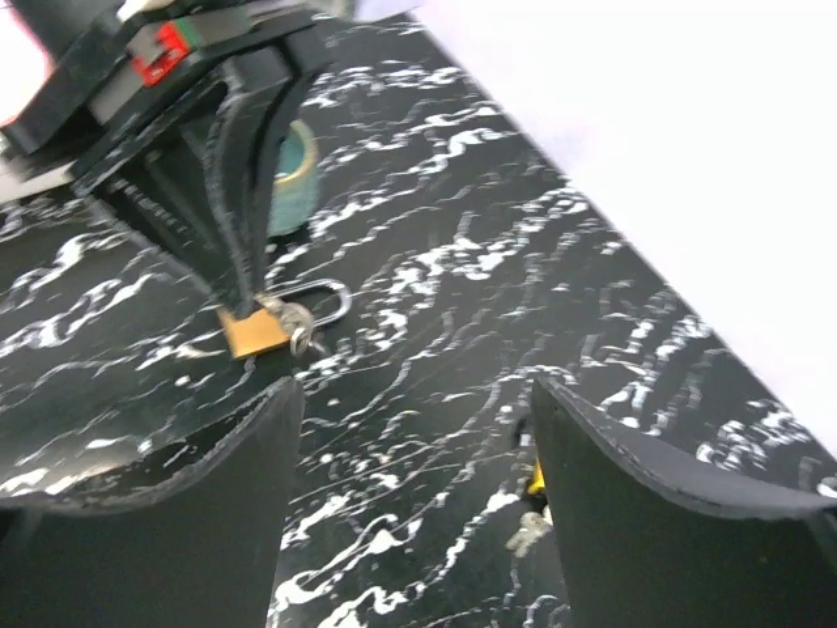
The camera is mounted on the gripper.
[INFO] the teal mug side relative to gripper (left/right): left
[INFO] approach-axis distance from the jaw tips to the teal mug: 297 millimeters
